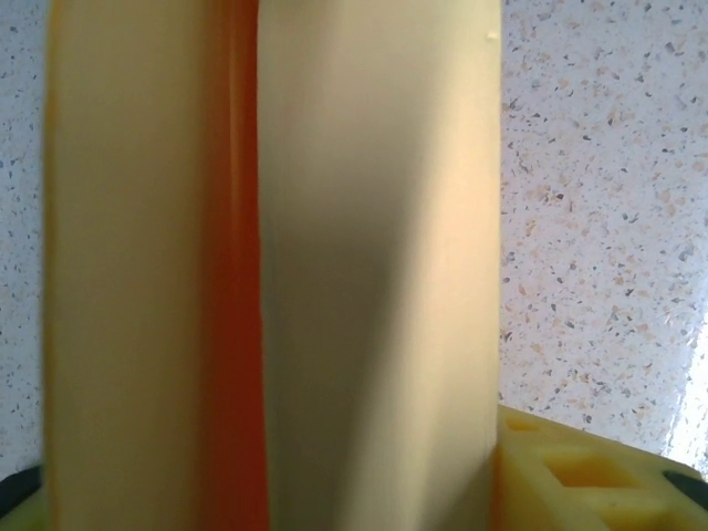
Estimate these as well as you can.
**Please estimate how far the spot at 408,181 lies from the spot at 395,145. Answer in cm. Tell me briefly.**
Around 0.6 cm.

**Of the spot at 559,370 and the spot at 395,145, which lies nearer to the camera? Answer in a sentence.**
I'd say the spot at 395,145.

**Tell me the distance from the viewpoint to the spot at 22,60. Answer in cm. Tell me briefly.**
About 22.6 cm from the camera.

**What is the true 3D distance from the spot at 22,60 to the spot at 559,370, in cm? Tell me briefly.**
Close to 29.8 cm.

**Is the camera more than 3.1 cm away from the spot at 408,181? Reply YES or NO.**
YES

**does the camera sit more than 10 cm from the spot at 299,84
Reply YES or NO.**
NO

